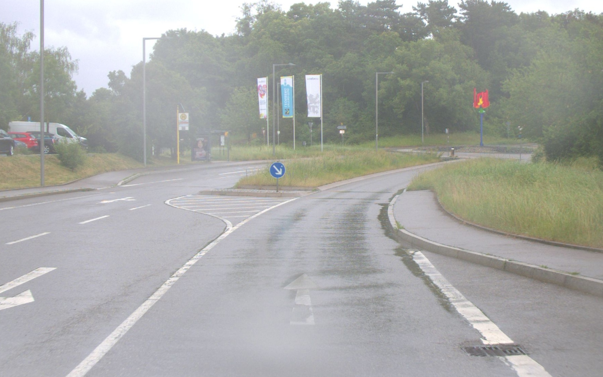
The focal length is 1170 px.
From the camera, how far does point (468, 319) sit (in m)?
11.9

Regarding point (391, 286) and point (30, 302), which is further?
point (391, 286)

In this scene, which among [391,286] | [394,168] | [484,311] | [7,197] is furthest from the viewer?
[394,168]

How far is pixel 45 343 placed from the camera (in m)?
9.83

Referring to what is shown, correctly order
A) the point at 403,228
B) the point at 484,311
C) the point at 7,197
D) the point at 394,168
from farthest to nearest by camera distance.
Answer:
the point at 394,168
the point at 7,197
the point at 403,228
the point at 484,311

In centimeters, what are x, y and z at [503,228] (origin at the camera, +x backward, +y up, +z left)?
(-2187, -75, -378)

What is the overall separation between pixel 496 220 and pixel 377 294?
371 inches

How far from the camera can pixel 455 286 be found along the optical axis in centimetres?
1465

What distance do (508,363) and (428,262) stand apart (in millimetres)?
8499

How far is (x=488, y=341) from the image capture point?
10.3m

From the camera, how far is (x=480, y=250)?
706 inches

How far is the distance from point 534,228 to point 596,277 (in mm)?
6787

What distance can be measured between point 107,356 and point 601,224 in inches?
429

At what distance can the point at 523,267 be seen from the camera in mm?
15553

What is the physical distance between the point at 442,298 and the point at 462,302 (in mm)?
443

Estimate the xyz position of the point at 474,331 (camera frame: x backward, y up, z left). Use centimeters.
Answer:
(-1088, -133, -161)

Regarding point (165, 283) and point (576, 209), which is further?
point (576, 209)

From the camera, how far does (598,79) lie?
167ft

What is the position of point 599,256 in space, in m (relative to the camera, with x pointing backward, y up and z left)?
(-15.81, -0.92, -4.04)

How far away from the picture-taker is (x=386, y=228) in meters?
25.6

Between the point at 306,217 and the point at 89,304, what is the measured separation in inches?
1218

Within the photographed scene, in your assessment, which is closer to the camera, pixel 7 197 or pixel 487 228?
pixel 487 228

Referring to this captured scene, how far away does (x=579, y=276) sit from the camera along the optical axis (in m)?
14.0
